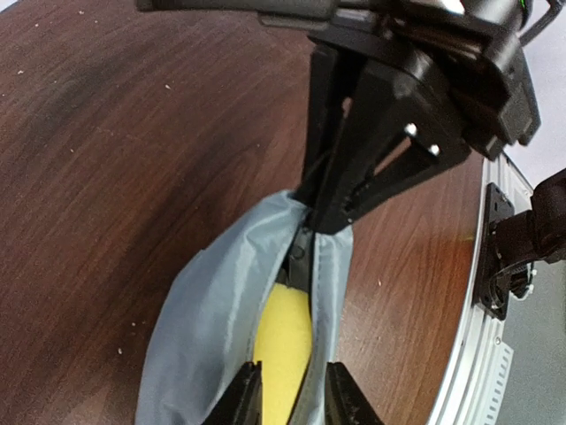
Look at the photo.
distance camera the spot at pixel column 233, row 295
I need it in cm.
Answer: Maybe 12.1 centimetres.
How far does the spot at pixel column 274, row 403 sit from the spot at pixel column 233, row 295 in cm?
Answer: My estimate is 5.1 centimetres.
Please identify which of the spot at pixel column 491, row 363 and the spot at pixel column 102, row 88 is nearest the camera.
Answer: Looks like the spot at pixel column 102, row 88.
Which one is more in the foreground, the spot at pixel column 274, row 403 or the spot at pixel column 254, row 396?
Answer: The spot at pixel column 254, row 396 is closer.
